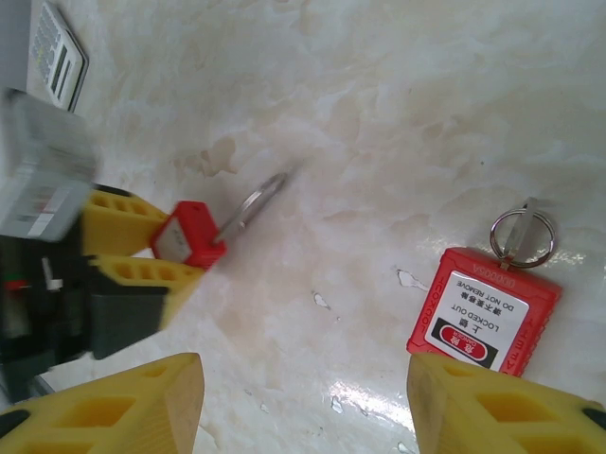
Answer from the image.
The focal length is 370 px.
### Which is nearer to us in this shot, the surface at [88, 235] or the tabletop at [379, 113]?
the tabletop at [379, 113]

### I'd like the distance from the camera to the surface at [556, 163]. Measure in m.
about 0.135 m

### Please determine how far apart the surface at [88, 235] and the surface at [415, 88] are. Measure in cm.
about 19.1 cm

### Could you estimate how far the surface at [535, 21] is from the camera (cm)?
about 14.1 cm

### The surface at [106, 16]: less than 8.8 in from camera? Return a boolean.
false

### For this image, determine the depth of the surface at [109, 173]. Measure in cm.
about 37.8 cm

